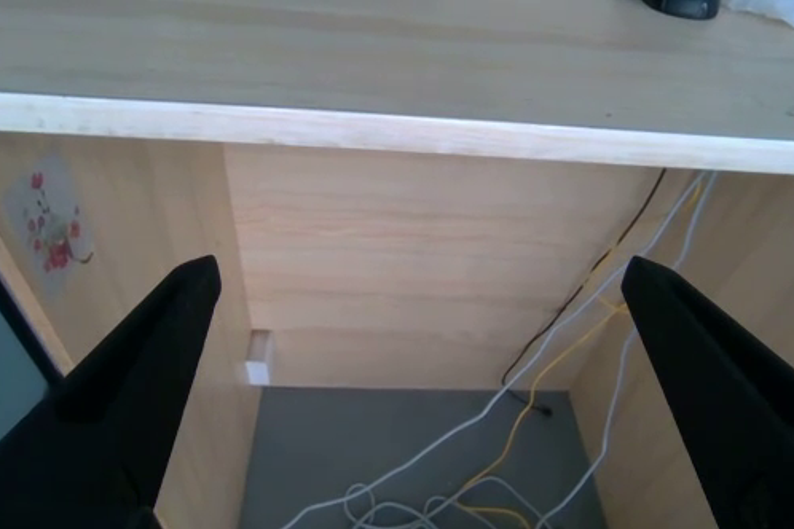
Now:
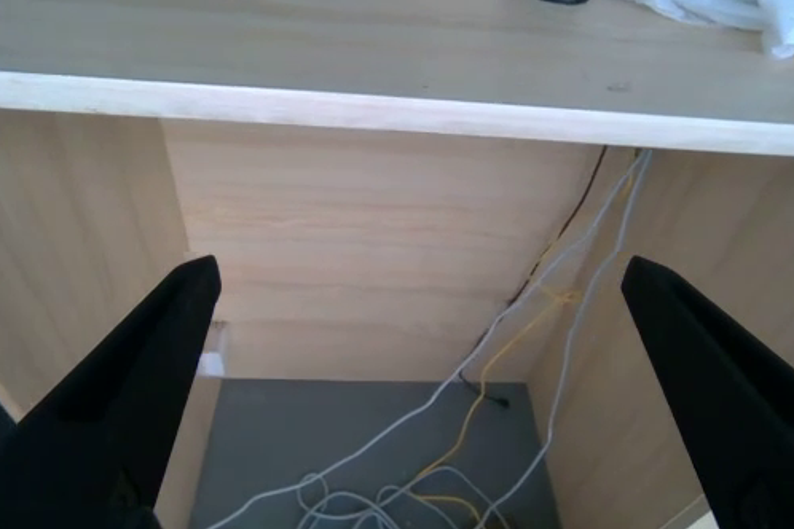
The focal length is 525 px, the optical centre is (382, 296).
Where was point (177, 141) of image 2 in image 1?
[237, 151]
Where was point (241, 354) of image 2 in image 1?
[287, 363]
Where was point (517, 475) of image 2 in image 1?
[564, 485]
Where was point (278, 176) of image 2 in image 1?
[336, 186]
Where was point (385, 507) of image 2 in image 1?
[432, 518]
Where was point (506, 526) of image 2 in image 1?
out of view
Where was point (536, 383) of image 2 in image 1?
[582, 392]
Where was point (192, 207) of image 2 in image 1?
[246, 218]
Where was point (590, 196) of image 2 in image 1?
[651, 206]
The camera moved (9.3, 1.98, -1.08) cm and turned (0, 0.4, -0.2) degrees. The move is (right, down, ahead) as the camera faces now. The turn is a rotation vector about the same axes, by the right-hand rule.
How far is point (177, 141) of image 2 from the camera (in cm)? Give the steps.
Match in image 1: (237, 151)
Lens distortion: small
Corrected for the turn = (237, 151) rotated by (0, -0.4, 0.2) degrees = (234, 150)
Shift in x = 234 - 177 = 57 px
Pixels from centre = 234 - 382 = -148 px
Depth = (focal length · move right - pixels from centre · move ahead) / shift = (525 · 9.3 - (-148) · (-1.08)) / 57 = (4882.5 - 159.84) / 57 = 4722.66 / 57 = 82.9 cm
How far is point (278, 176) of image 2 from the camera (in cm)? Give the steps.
Match in image 1: (336, 186)
Lens distortion: small
Corrected for the turn = (336, 186) rotated by (0, -0.4, 0.2) degrees = (333, 186)
Shift in x = 333 - 278 = 55 px
Pixels from centre = 333 - 382 = -49 px
Depth = (focal length · move right - pixels from centre · move ahead) / shift = (525 · 9.3 - (-49) · (-1.08)) / 55 = (4882.5 - 52.92) / 55 = 4829.58 / 55 = 87.8 cm
